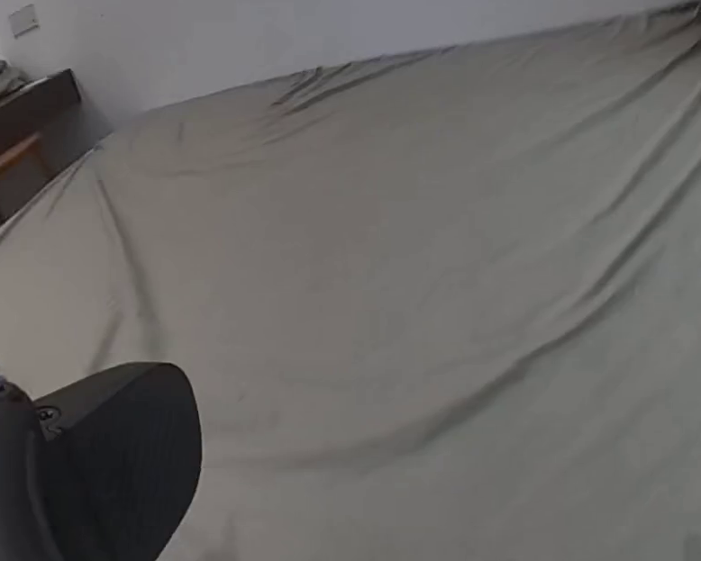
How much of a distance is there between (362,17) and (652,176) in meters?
1.093

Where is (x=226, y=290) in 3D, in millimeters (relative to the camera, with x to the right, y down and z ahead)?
(-169, 19, 706)

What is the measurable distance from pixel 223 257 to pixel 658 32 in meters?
1.082

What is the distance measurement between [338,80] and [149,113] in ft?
2.591

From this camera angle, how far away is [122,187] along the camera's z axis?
3.816ft

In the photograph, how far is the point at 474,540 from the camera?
0.355 m

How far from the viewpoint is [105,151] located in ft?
4.831

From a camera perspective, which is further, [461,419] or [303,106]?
[303,106]

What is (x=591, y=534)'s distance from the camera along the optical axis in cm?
32.3

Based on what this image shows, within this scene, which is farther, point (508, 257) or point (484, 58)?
point (484, 58)

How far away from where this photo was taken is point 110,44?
64.75 inches

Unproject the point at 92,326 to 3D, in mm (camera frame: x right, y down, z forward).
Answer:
(-384, 89, 727)

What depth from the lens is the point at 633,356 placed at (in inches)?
16.36

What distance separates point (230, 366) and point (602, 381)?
39.0 cm

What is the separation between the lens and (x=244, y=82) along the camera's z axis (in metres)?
1.609

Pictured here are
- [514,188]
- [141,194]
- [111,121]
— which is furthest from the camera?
[111,121]

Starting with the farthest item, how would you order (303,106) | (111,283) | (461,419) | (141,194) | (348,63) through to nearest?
(348,63) → (303,106) → (141,194) → (111,283) → (461,419)

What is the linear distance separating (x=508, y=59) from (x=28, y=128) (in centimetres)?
161.8

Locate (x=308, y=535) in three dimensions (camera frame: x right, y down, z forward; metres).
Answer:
(-0.043, 0.212, 0.404)

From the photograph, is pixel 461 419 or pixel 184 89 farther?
pixel 184 89

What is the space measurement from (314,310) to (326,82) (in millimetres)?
945

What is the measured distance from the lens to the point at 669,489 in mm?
318

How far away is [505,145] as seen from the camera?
0.775 m
